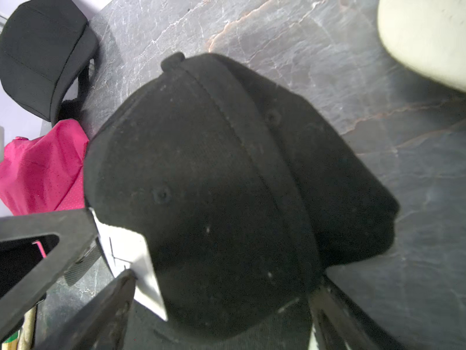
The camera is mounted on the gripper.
1. Give me the in-plane correction for aiming the gripper at the black fabric baseball cap at pixel (47,45). Roughly is fine.
left by 26 centimetres and up by 11 centimetres
2. how far in front of the tool tip is the black fabric baseball cap at pixel (47,45), along the approach
Roughly is fine.
28 centimetres
